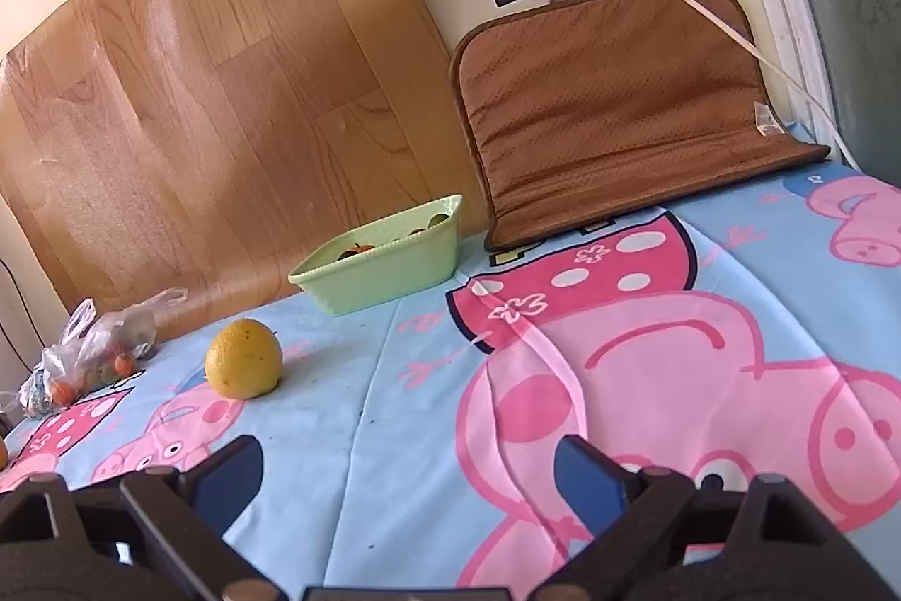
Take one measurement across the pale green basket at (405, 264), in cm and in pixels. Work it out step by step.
Real size ≈ 15.1 cm
Edges: (302, 288), (457, 234)
Size in pixels = sqrt((457 - 302)^2 + (288 - 234)^2) = 164 px
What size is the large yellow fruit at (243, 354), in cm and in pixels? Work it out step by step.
Real size ≈ 6.3 cm
Edges: (243, 318), (243, 399)
Size in pixels = 399 - 318 = 81 px
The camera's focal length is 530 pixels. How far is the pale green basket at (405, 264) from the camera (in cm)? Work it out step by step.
Depth = focal length * real size / size in pixels = 530 * 15.1 / 164 = 48.8 cm
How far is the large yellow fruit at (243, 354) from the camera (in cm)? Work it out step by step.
Depth = focal length * real size / size in pixels = 530 * 6.3 / 81 = 41.2 cm
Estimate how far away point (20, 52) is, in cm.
58.4
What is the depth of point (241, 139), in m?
0.617
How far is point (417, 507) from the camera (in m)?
0.233
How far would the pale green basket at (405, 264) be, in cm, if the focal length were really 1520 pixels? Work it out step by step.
Depth = focal length * real size / size in pixels = 1520 * 15.1 / 164 = 140.0 cm
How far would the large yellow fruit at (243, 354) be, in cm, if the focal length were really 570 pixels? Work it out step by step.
Depth = focal length * real size / size in pixels = 570 * 6.3 / 81 = 44.3 cm
